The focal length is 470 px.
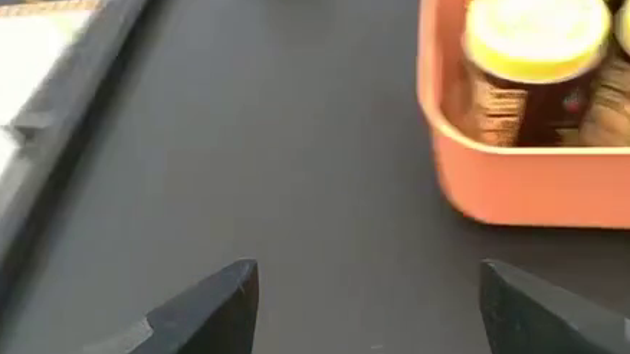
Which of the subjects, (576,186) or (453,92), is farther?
(453,92)

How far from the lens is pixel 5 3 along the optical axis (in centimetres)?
240.1

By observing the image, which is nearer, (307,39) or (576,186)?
(576,186)

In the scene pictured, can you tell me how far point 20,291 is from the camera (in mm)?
282

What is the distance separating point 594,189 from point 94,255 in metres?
0.276

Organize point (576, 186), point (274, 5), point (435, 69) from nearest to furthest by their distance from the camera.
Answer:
point (576, 186), point (435, 69), point (274, 5)

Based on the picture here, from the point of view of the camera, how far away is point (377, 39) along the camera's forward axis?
36.2cm

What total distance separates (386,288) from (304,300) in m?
0.044

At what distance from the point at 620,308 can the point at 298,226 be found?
0.170 metres

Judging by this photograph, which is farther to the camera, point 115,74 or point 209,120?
point 115,74

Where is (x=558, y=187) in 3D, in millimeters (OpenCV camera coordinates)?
(106, 5, 198)

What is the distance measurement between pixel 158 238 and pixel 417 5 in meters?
0.265

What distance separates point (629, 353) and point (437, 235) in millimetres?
195

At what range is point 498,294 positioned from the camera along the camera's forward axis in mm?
95

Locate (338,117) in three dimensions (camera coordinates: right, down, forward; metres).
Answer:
(0.016, -0.040, 0.321)

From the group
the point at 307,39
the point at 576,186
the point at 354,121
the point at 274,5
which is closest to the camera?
the point at 576,186

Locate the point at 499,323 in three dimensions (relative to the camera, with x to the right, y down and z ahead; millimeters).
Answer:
(39, 31, 94)

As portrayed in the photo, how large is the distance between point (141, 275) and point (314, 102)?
161 millimetres

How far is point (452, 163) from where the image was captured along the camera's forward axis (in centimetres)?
20.9

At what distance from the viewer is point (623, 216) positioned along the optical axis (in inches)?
8.33

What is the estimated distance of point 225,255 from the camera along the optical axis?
0.888 ft

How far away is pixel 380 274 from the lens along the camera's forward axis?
24.6 cm

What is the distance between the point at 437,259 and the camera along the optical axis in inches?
9.62
